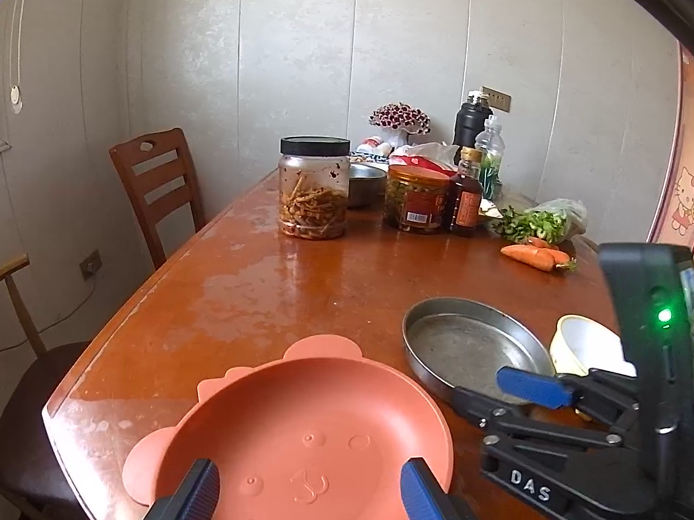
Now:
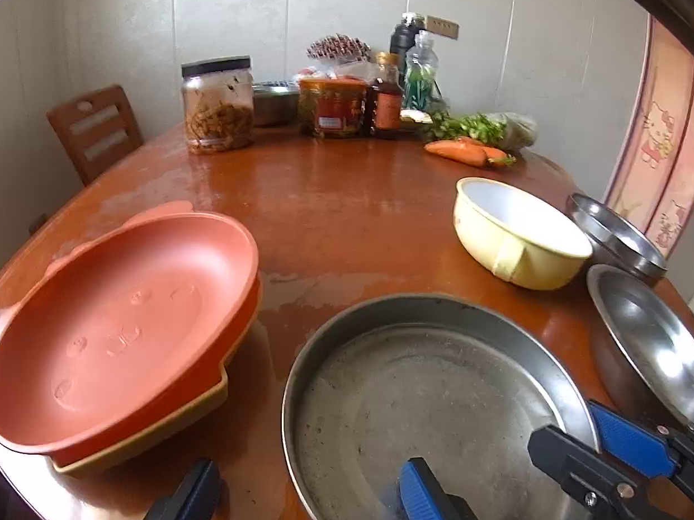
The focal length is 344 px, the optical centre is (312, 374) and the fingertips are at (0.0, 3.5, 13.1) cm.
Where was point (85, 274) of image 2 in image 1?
[248, 400]
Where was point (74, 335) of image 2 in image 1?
[243, 468]
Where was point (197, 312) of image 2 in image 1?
[380, 470]
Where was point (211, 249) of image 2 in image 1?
[389, 403]
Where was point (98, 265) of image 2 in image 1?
[262, 393]
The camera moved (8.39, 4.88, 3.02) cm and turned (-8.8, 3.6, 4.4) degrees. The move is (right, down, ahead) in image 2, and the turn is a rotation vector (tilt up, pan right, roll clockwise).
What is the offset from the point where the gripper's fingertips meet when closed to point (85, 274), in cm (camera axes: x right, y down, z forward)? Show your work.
Same point in image 1: (248, 400)
Lens distortion: too large to triangulate
Estimated depth ≈ 16.4 cm
Right of the camera ≈ -13.4 cm
Down from the camera ≈ -5.9 cm
Offset = (right, down, depth) − fingertips = (-13.4, -5.9, 16.4) − (0.0, 3.5, 13.1) = (-13.4, -9.4, 3.3) cm
If I closed now, would that point be between the fingertips? no
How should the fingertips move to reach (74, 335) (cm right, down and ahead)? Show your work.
Same point in image 1: (243, 468)
Lens distortion: too large to triangulate
Estimated depth ≈ 15.4 cm
Right of the camera ≈ -13.0 cm
Down from the camera ≈ -2.1 cm
Offset = (right, down, depth) − fingertips = (-13.0, -2.1, 15.4) − (0.0, 3.5, 13.1) = (-13.0, -5.6, 2.3) cm
If I closed now, would that point be between the fingertips? no
